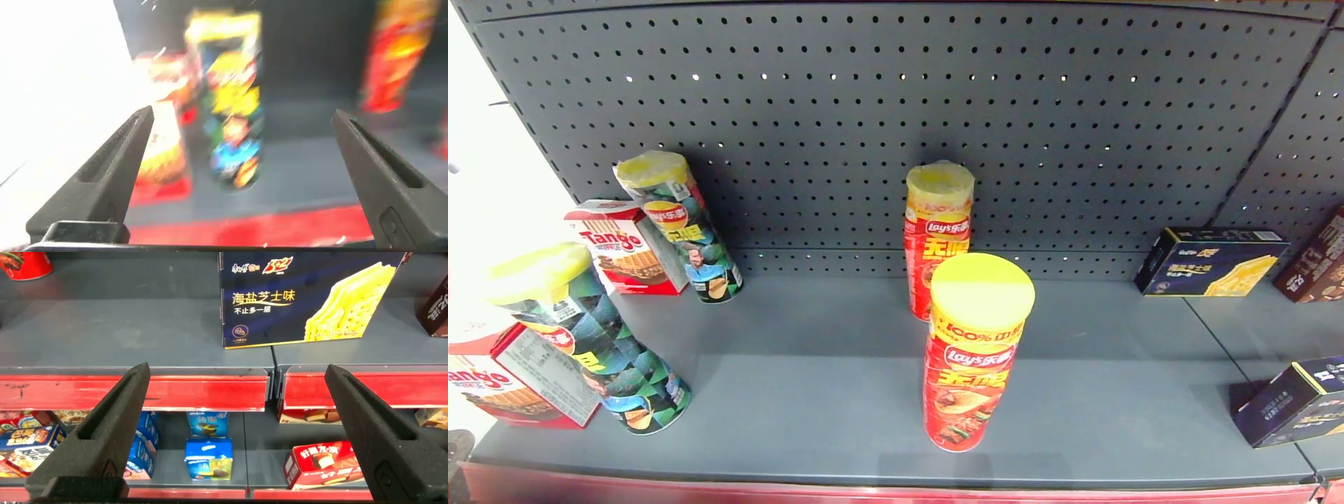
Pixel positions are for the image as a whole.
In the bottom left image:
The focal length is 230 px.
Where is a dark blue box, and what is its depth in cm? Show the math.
Location: (307, 294)
Edges: (221, 300), (380, 300)
Size in pixels = 380 - 221 = 159 px
Real size ≈ 16.0 cm
Depth = focal length × real size / size in pixels = 230 × 16.0 / 159 = 23.1 cm
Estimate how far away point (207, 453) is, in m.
0.461
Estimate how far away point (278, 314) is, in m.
0.232
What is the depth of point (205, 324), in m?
0.288
